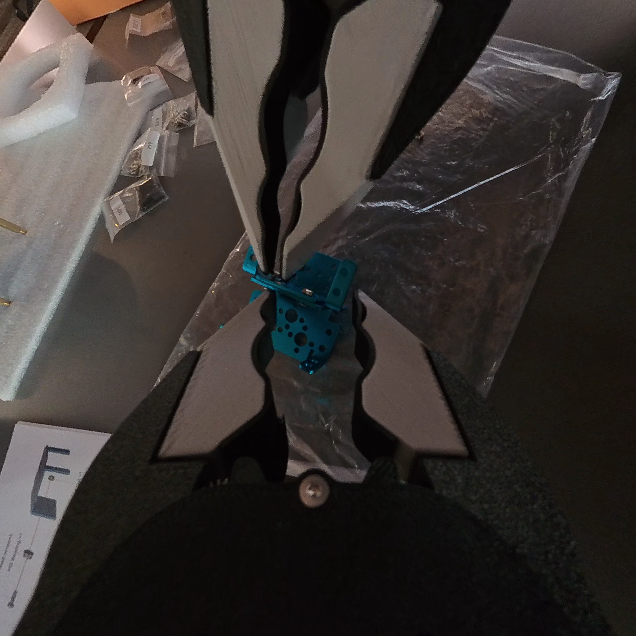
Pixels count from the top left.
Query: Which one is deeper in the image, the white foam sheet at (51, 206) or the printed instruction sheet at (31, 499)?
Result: the white foam sheet
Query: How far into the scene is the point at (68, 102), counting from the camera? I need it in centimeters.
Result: 26.5 centimeters
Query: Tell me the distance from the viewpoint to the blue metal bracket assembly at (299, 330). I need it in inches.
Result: 5.9 inches
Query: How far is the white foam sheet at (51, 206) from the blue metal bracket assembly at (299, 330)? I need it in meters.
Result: 0.278 meters
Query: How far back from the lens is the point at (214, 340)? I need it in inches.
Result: 3.8 inches
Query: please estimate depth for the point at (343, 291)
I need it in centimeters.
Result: 13.0 centimeters
